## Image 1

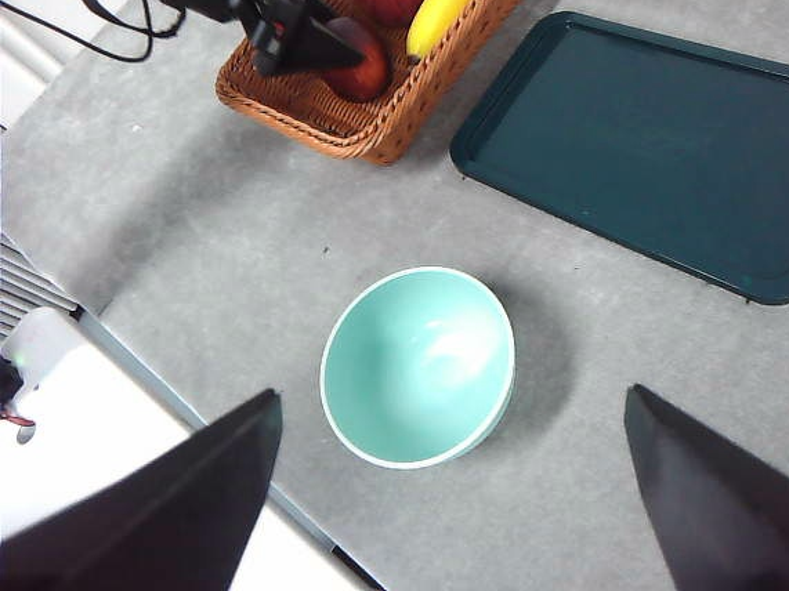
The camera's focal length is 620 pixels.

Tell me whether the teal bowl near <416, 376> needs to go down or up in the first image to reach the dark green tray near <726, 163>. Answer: up
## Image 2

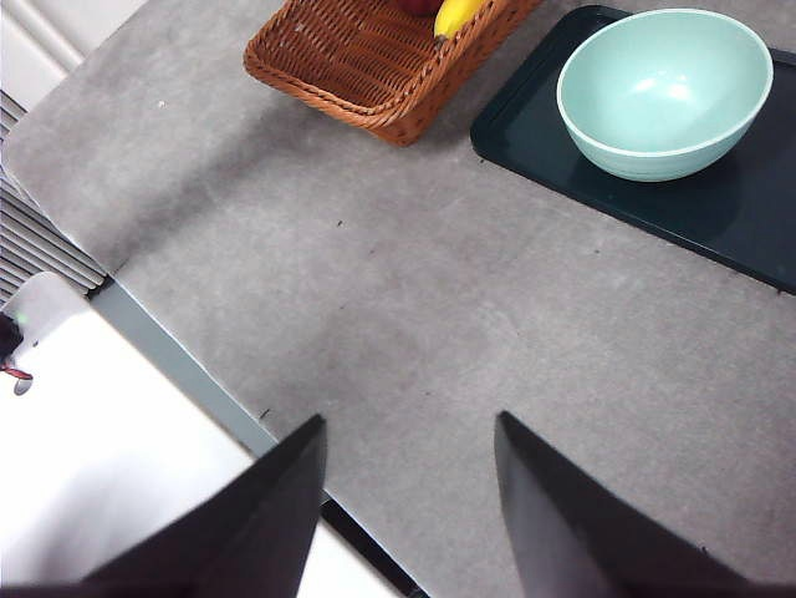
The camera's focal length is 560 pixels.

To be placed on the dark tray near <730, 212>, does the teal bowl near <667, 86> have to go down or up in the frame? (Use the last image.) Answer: down
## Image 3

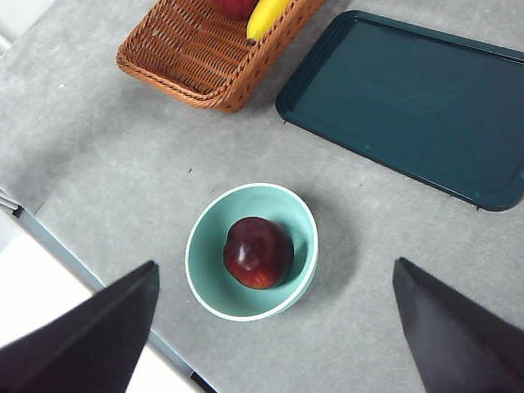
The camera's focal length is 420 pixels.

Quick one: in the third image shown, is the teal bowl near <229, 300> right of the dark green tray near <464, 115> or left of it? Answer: left
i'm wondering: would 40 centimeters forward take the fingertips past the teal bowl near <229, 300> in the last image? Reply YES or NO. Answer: YES.
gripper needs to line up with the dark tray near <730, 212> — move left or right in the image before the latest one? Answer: right
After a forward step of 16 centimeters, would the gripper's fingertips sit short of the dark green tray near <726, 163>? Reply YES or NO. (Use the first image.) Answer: YES.
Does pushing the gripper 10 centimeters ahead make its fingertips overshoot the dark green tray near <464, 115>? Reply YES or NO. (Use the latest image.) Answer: NO.
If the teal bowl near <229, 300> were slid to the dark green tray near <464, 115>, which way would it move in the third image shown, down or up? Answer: up
